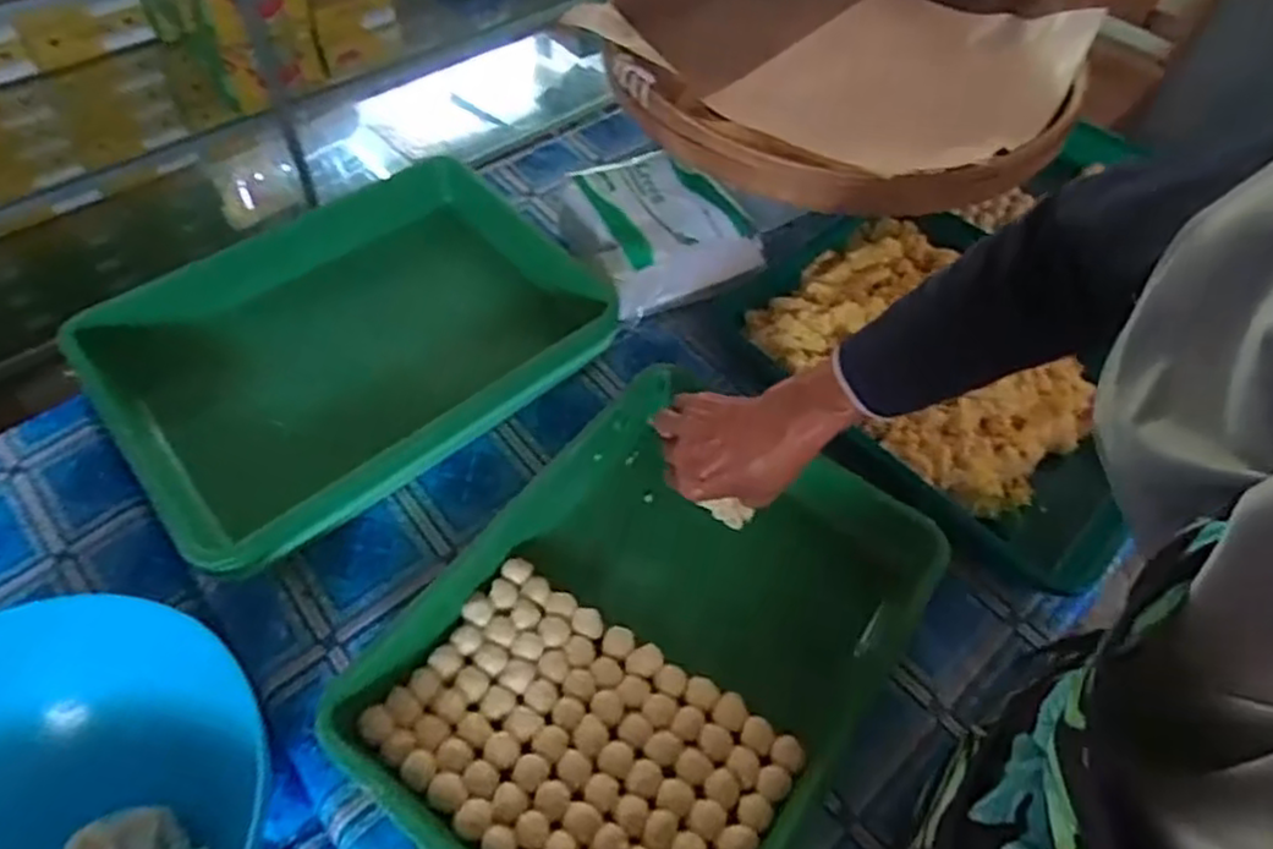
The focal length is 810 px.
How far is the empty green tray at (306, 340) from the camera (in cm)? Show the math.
Edge pixels: (144, 495), (573, 255)
True span ~ 39.6 cm
Apparent span = sqrt((573 - 144)**2 + (495 - 255)**2) = 492 px
Distance from the camera = focal length * true span / apparent span = 810 * 39.6 / 492 = 65.2 cm
